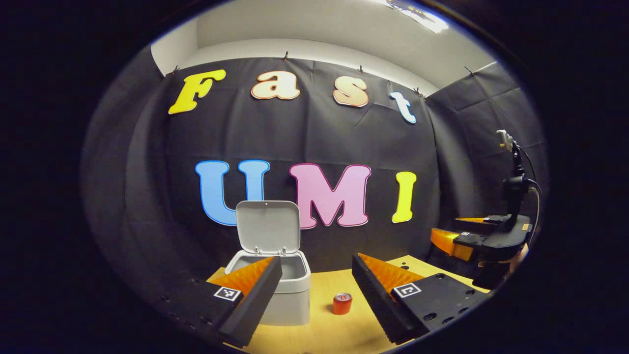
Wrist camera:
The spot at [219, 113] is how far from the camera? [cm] 57.4
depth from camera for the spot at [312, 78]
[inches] 26.8
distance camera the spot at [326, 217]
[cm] 67.1
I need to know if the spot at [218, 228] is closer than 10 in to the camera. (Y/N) N
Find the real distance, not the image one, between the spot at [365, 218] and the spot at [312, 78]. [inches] 33.9
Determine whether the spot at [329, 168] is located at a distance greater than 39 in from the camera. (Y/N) N
